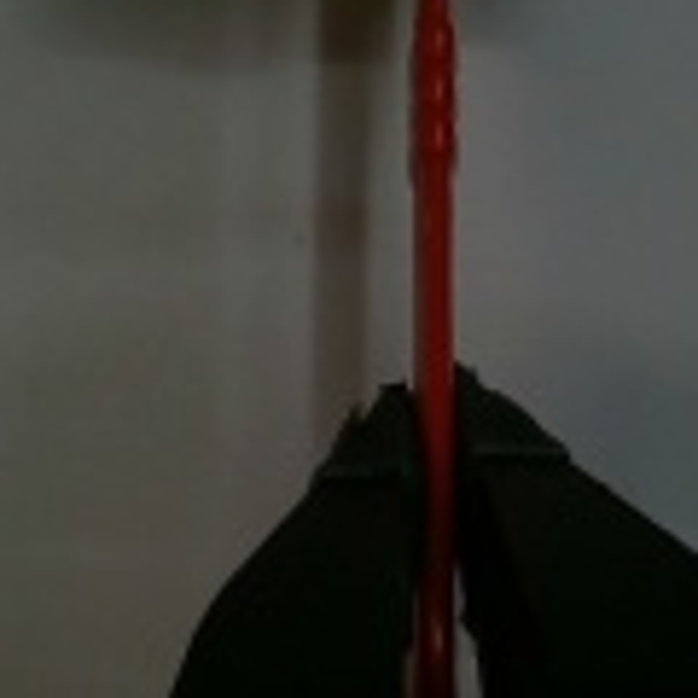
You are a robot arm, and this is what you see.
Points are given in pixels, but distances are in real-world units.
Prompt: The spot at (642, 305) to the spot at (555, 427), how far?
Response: They're about 24 mm apart.

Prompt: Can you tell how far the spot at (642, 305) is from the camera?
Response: Estimated at 172 mm.

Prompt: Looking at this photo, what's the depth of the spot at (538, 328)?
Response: Estimated at 173 mm.

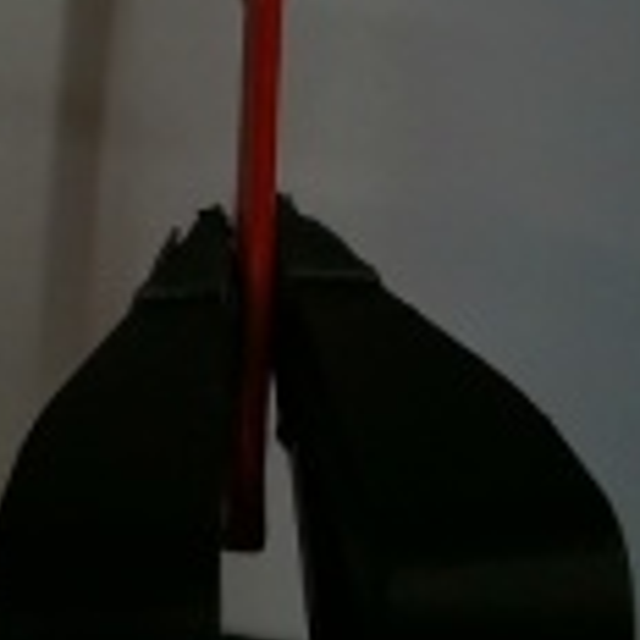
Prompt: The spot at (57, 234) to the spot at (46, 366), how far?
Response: They're about 25 mm apart.

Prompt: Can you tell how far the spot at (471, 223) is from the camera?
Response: Estimated at 224 mm.

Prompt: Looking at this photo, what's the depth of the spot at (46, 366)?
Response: Estimated at 213 mm.

